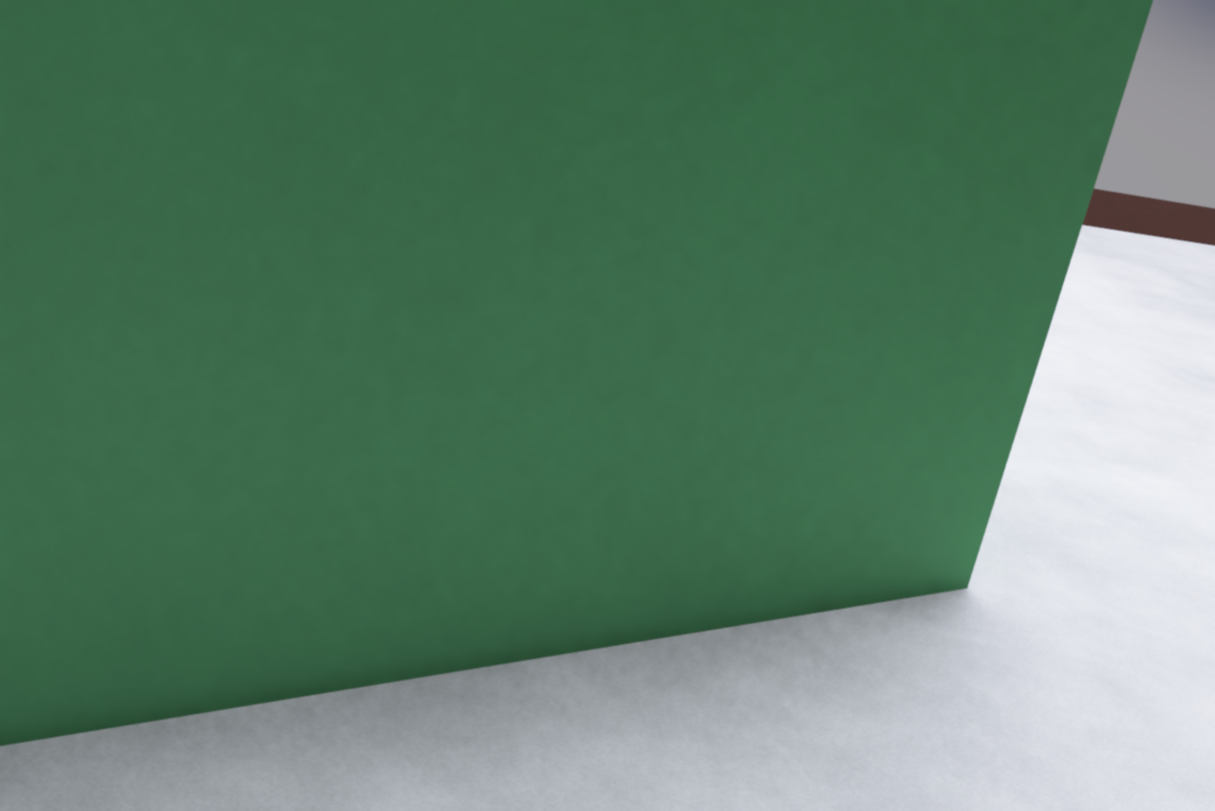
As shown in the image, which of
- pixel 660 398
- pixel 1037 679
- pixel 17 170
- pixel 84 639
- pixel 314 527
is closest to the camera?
pixel 17 170

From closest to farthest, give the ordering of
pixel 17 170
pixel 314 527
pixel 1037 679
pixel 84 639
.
pixel 17 170 < pixel 84 639 < pixel 314 527 < pixel 1037 679

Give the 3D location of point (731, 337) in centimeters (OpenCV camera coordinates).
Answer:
(2.7, -1.5, 39.5)

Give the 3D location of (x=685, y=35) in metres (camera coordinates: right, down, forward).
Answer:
(0.015, -0.073, 0.353)

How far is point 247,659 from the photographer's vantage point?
0.351 metres

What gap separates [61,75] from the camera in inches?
11.08

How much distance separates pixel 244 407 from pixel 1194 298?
26.54 inches

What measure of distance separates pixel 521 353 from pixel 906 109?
10.7 cm

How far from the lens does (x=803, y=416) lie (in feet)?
1.376

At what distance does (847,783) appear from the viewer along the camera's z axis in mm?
377

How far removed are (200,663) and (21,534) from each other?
0.050 meters

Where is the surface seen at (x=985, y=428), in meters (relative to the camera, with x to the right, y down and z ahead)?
(0.098, 0.006, 0.464)

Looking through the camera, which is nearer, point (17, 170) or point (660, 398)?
point (17, 170)

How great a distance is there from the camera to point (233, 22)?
0.295 meters

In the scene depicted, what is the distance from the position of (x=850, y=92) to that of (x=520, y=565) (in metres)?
0.125

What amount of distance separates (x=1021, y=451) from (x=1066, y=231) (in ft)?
0.562

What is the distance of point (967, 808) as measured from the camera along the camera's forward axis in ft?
1.241

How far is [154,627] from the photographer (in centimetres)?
33.4

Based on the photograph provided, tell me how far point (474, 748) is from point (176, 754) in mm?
59

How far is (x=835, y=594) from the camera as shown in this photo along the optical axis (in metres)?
0.455

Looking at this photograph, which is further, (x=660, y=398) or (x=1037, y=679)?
(x=1037, y=679)

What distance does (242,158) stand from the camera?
12.05 inches

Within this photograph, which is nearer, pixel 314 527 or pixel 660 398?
pixel 314 527
